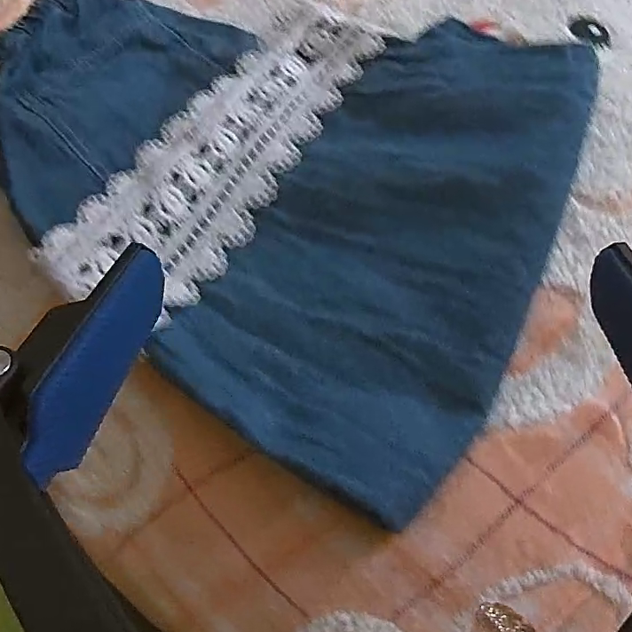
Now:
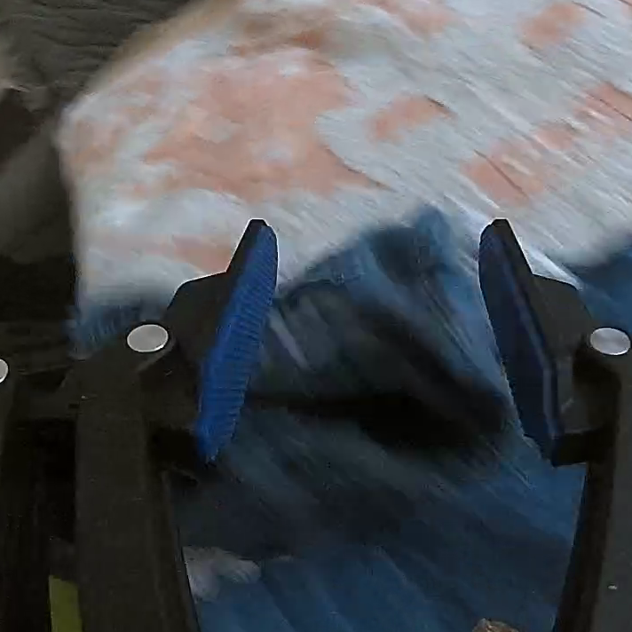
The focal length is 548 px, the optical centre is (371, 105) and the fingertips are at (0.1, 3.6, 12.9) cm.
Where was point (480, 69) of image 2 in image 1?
out of view
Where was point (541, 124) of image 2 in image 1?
out of view
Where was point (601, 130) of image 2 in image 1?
out of view
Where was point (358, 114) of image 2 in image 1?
out of view
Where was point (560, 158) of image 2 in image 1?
[361, 1]
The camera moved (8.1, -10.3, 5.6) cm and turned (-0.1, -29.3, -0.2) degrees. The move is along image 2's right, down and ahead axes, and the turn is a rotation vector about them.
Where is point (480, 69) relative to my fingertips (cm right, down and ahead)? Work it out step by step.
In image 1: out of view, so can't triangulate
Estimated depth ≈ 37.1 cm
Right of the camera = (x − centre x) × depth / focal length = (480 − 371) × 37.1 / 548 = 7.4 cm
Down from the camera = (y − centre y) × depth / focal length = (69 − 105) × 37.1 / 548 = -2.4 cm
Offset = (right, down, depth) − fingertips = (7.4, -2.4, 37.1) − (0.1, 3.6, 12.9) = (7.3, -6.0, 24.2) cm
Between the fingers? no
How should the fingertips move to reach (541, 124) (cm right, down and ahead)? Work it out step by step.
In image 1: out of view, so can't triangulate
Estimated depth ≈ 30.9 cm
Right of the camera ≈ 9.9 cm
Down from the camera ≈ 1.1 cm
Offset = (right, down, depth) − fingertips = (9.9, 1.1, 30.9) − (0.1, 3.6, 12.9) = (9.8, -2.5, 18.0) cm
Between the fingers? no
